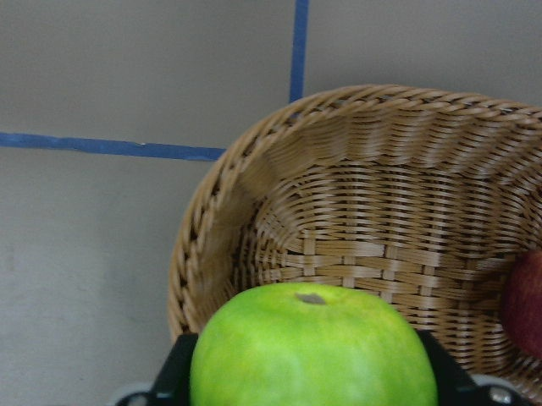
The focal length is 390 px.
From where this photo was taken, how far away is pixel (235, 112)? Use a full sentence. The z-distance from the camera to pixel (235, 112) is 28.5 cm.
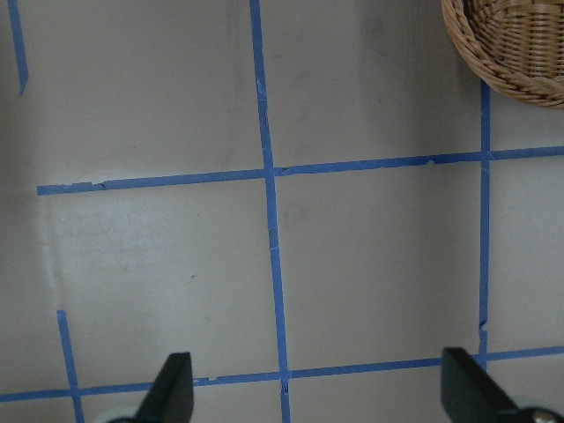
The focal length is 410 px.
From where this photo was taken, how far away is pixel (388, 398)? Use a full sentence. The z-distance from the camera to pixel (388, 398) is 48.8 cm.
